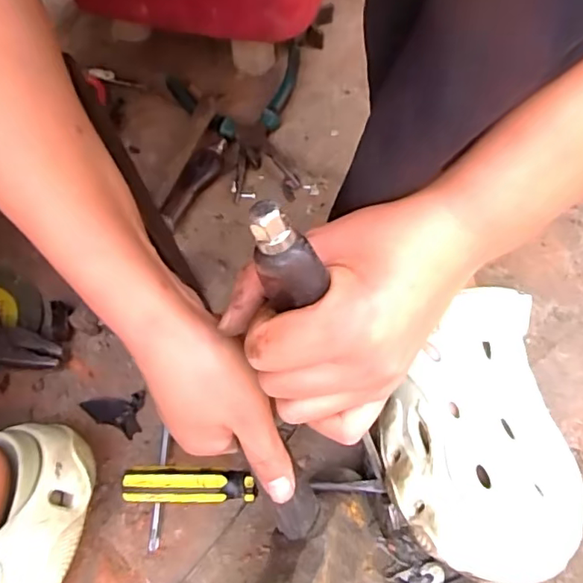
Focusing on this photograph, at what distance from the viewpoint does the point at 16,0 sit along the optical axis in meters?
0.239

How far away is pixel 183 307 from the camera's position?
26.5 cm

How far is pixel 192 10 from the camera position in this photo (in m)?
0.525

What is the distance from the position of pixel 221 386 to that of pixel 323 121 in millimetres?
378

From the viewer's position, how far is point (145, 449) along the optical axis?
41.2cm

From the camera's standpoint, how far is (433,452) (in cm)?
31.0

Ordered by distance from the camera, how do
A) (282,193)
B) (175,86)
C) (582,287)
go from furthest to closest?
1. (175,86)
2. (282,193)
3. (582,287)

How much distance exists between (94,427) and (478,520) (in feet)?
0.918

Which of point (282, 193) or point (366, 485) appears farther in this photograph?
point (282, 193)

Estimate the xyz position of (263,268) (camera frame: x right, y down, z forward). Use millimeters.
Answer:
(-11, -9, 221)

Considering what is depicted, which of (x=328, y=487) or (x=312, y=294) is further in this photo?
(x=328, y=487)

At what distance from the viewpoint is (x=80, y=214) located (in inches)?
9.73

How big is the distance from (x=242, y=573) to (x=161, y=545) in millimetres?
59

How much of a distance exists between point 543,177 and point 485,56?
0.217 feet

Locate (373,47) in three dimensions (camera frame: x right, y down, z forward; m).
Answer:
(0.037, -0.111, 0.251)

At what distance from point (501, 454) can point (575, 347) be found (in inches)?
7.79

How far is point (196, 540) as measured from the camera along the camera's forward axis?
38.1cm

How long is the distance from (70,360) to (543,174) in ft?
1.208

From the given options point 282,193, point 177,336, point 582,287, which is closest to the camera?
point 177,336

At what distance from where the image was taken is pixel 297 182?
0.542 metres

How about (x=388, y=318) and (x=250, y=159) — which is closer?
(x=388, y=318)

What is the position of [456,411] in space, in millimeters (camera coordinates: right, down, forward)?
(96, 69, 322)

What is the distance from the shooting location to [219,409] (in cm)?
28.1
